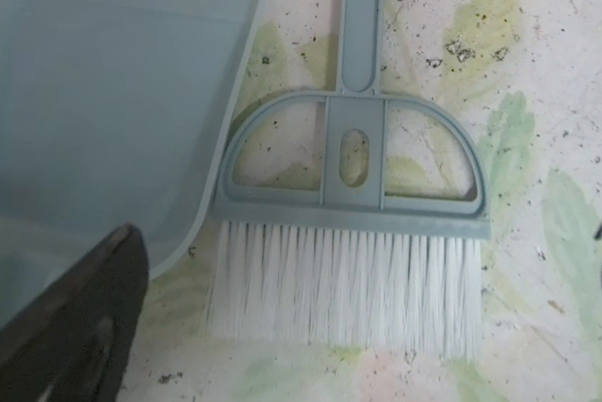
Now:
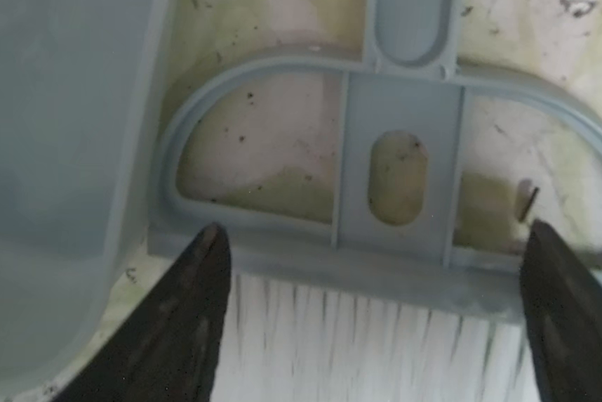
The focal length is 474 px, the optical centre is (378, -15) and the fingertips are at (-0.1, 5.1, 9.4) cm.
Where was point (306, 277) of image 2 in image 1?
[305, 222]
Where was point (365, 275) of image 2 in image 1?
[339, 218]
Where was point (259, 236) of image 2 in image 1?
[278, 203]
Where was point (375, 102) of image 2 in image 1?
[341, 114]
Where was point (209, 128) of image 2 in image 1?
[251, 145]
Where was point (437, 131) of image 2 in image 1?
[373, 127]
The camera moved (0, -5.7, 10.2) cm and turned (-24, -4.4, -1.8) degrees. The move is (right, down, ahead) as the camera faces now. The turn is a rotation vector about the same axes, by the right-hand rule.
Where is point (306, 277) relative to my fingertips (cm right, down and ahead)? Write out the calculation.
In image 1: (305, 222)
Lens distortion: small
Without the rotation = (305, 222) rotated by (24, 4.4, 1.8) degrees = (344, 4)
Shift in y = 4 − 277 = -273 px
Pixels from centre = 4 − (-15) = 19 px
Depth = (focal length × move down − pixels from centre × move ahead) / shift = (474 × (-5.7) − 19 × 10.2) / (-273) = (-2701.8 − 193.8) / (-273) = -2895.6 / (-273) = 10.6 cm
Right of the camera ≈ -1.6 cm
Down from the camera ≈ 6.1 cm
Offset = (right, down, depth) − fingertips = (-1.6, 6.1, 10.6) − (-0.1, 5.1, 9.4) = (-1.5, 1.0, 1.2) cm
Between the fingers? maybe
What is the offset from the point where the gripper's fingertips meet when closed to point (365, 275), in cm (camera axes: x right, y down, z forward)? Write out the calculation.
In image 1: (339, 218)
Lens distortion: small
Without the rotation = (339, 218) rotated by (24, 4.4, 1.8) degrees = (375, 2)
Shift in y = 2 − 275 = -273 px
Pixels from centre = 2 − (-15) = 17 px
Depth = (focal length × move down − pixels from centre × move ahead) / shift = (474 × (-5.7) − 17 × 10.2) / (-273) = (-2701.8 − 173.4) / (-273) = -2875.2 / (-273) = 10.5 cm
Right of the camera ≈ -0.3 cm
Down from the camera ≈ 6.0 cm
Offset = (right, down, depth) − fingertips = (-0.3, 6.0, 10.5) − (-0.1, 5.1, 9.4) = (-0.2, 0.9, 1.1) cm
Between the fingers? maybe
